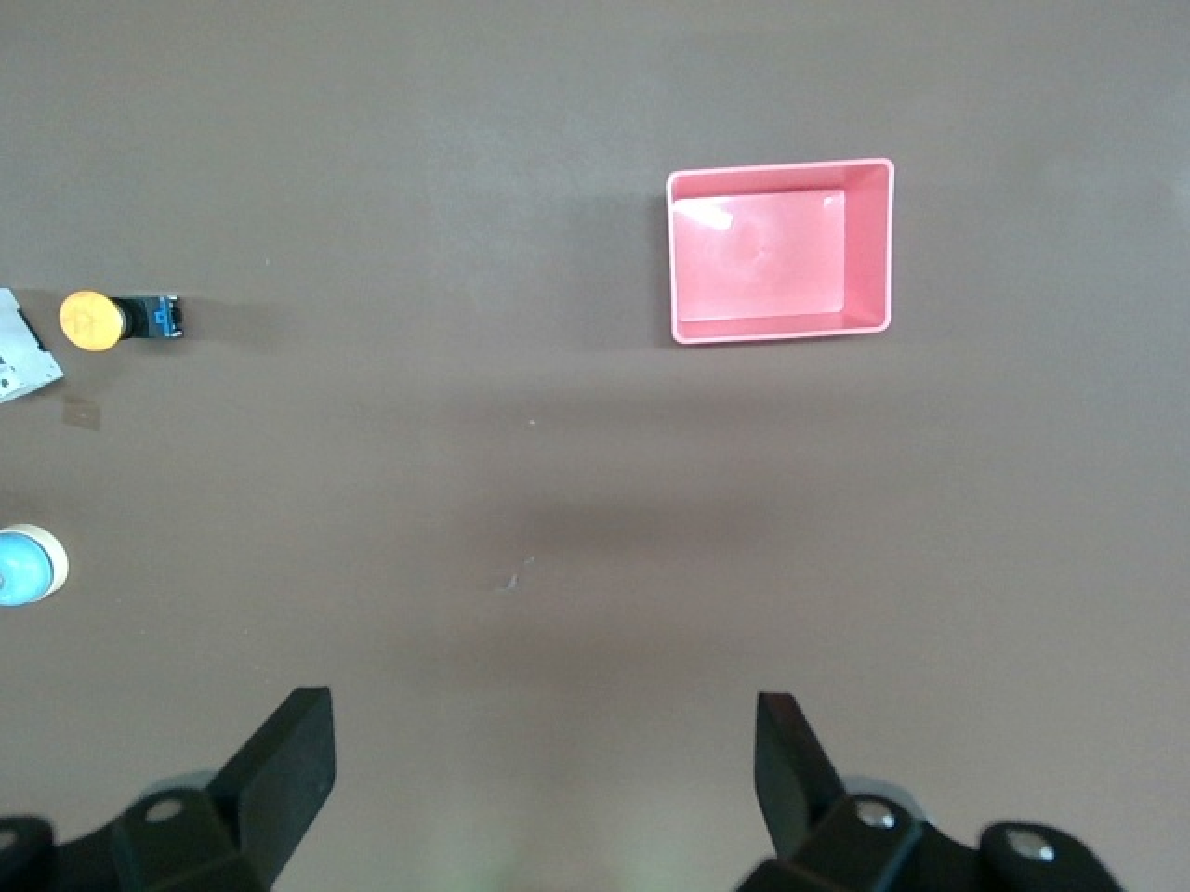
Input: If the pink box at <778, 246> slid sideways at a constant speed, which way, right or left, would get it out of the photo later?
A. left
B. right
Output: A.
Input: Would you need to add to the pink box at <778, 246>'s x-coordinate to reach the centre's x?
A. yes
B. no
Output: B.
